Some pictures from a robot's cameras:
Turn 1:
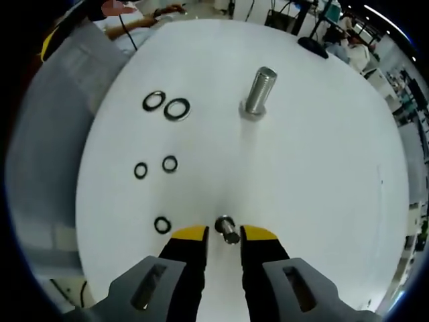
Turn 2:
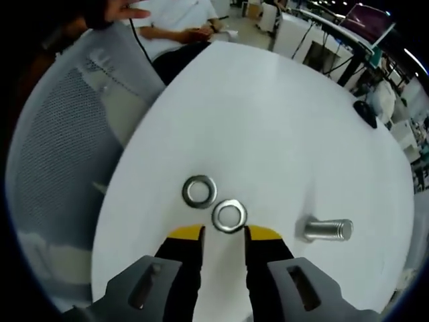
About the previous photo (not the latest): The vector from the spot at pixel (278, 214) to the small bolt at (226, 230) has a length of 6.0 cm.
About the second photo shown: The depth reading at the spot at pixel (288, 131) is 17.3 cm.
